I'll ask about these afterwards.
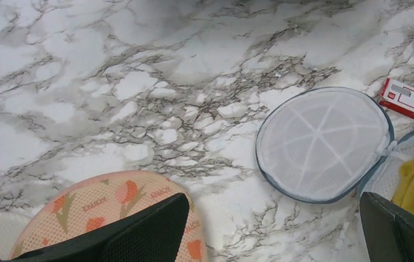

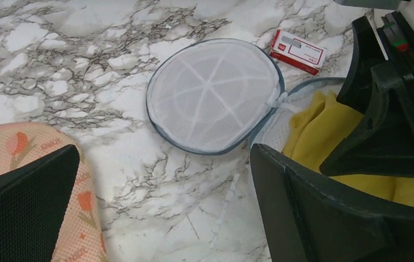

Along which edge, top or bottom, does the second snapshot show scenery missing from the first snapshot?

Bottom.

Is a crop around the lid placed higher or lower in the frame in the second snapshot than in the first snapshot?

Higher.

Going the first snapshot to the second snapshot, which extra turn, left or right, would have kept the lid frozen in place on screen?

Left.

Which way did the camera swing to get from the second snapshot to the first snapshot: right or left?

Left.

